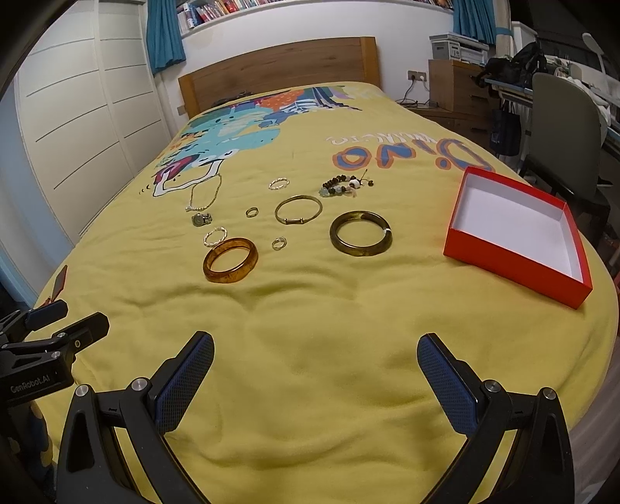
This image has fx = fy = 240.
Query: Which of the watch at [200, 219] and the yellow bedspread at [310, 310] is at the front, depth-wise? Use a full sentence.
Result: Of the two, the watch at [200, 219] and the yellow bedspread at [310, 310], the one nearest the camera is the yellow bedspread.
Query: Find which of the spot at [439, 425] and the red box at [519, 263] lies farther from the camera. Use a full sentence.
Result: From the camera's viewpoint, the farther of the spot at [439, 425] and the red box at [519, 263] is the red box at [519, 263].
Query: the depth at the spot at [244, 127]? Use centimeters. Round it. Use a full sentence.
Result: From where the picture was taken, the spot at [244, 127] is about 90cm away.
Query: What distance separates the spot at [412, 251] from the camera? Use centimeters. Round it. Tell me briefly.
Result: Measured from the camera, the spot at [412, 251] is 26cm away.
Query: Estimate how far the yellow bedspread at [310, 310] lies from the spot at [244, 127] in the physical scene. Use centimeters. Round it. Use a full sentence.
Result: The vector from the spot at [244, 127] to the yellow bedspread at [310, 310] has a length of 100cm.
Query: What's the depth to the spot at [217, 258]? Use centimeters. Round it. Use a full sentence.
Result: The distance from the camera to the spot at [217, 258] comes out to 30cm.
